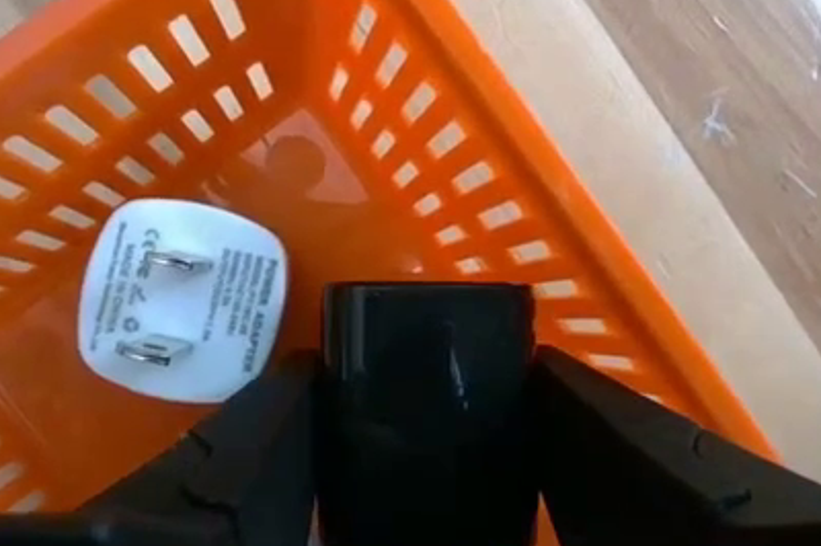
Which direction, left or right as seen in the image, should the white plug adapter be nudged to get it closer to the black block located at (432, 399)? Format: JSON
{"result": "right"}
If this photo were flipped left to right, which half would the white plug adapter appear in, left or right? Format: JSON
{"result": "right"}
